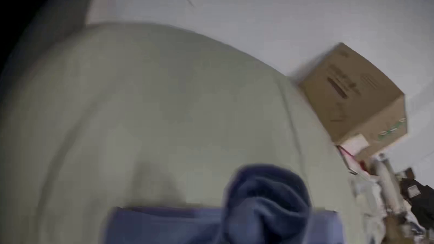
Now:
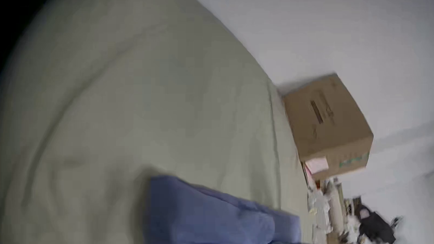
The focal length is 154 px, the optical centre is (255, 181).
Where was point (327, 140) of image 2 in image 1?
[357, 114]
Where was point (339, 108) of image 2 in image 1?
[358, 76]
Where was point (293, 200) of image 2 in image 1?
[331, 194]
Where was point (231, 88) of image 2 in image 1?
[221, 92]
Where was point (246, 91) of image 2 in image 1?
[244, 90]
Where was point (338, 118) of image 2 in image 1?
[360, 87]
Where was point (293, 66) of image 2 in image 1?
[295, 49]
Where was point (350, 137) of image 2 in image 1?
[380, 104]
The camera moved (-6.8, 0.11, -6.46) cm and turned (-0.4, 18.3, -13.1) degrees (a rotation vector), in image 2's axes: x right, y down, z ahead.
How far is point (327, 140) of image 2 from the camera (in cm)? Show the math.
Match in image 1: (357, 114)
Lens distortion: too large to triangulate
Estimated depth ≈ 86.7 cm
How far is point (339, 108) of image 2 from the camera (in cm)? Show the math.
Match in image 1: (358, 76)
Lens distortion: too large to triangulate
Estimated depth ≈ 86.0 cm
